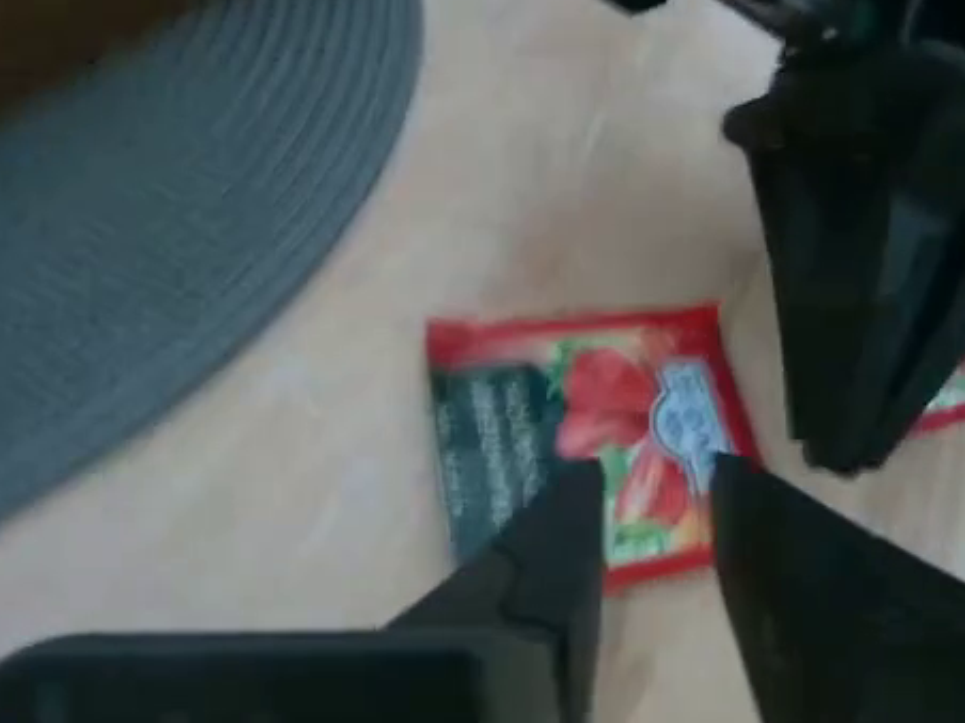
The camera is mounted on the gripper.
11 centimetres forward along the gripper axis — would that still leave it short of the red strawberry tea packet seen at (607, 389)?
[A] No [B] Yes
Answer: [A] No
